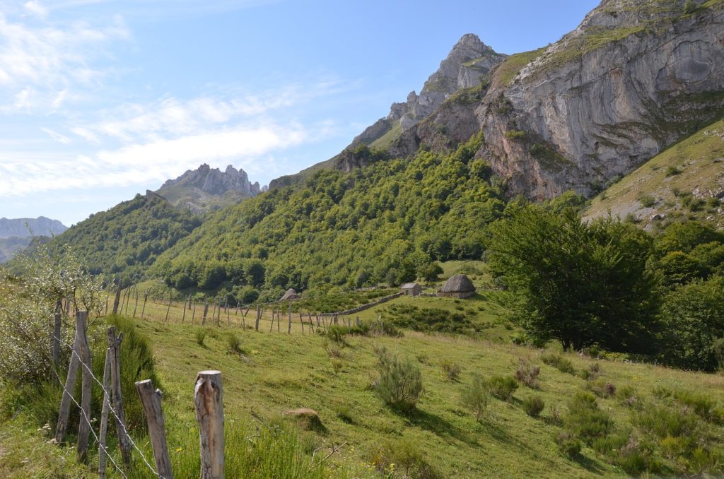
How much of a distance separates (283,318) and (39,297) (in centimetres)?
3269

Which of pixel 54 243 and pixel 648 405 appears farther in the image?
pixel 648 405

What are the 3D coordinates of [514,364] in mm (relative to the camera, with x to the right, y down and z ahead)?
(7649, 6300, 19859)

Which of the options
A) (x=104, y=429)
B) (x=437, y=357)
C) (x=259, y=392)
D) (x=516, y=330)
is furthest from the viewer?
(x=516, y=330)

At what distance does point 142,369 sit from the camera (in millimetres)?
7777

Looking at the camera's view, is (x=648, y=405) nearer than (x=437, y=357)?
Yes

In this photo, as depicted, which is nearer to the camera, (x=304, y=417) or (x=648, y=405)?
(x=304, y=417)

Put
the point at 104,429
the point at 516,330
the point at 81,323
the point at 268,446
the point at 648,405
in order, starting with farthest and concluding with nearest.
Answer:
1. the point at 516,330
2. the point at 648,405
3. the point at 81,323
4. the point at 104,429
5. the point at 268,446

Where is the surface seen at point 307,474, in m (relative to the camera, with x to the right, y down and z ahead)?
(-0.51, 2.18, 3.66)

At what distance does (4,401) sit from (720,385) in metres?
23.5

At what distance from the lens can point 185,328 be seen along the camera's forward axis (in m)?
18.6

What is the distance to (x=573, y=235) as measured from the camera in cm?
2902

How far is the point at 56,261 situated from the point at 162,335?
8.05 metres

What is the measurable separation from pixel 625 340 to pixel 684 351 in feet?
10.4

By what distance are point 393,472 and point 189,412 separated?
4.18m

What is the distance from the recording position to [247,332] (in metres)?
20.6

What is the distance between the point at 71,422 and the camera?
6.48m

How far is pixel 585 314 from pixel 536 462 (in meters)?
19.3

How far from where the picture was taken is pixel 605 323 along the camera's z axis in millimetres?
25922

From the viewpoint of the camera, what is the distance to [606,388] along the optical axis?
50.9ft

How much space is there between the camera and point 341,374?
14.8 meters

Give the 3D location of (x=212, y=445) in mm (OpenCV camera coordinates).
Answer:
(-1048, 1445, 2773)

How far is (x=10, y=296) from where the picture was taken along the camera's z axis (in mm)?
7961
